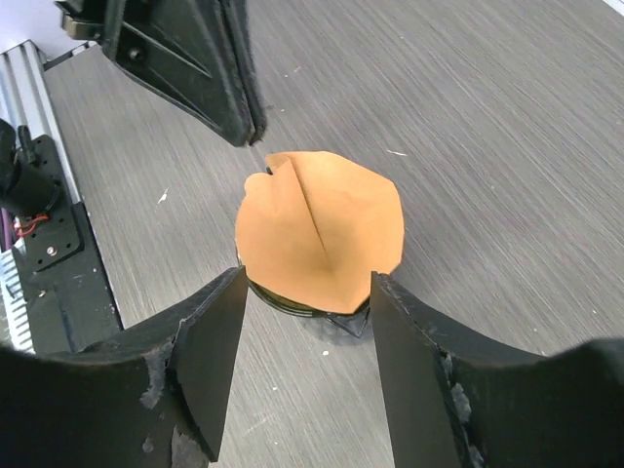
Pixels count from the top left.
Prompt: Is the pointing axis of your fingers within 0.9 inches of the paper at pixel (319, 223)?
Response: No.

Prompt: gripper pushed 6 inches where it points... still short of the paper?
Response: No.

